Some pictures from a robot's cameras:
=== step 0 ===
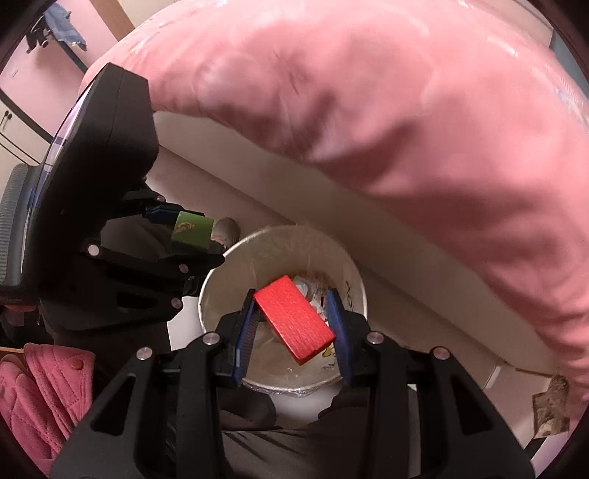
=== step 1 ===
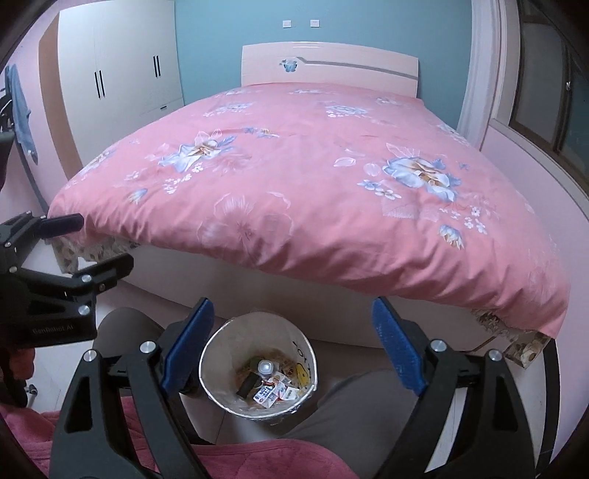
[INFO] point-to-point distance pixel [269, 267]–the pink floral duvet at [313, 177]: 19.0 centimetres.
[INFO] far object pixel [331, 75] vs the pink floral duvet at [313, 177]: Pixel [331, 75].
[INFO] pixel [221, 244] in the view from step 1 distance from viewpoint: 34.1 centimetres.
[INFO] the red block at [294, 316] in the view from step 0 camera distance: 9.9 centimetres.
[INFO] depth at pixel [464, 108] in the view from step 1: 140.8 centimetres.
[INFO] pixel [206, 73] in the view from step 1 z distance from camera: 193.9 centimetres.
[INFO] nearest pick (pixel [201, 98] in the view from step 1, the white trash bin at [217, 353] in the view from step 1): The white trash bin at [217, 353] in the view from step 1.
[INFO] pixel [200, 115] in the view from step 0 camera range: 14.9 centimetres.
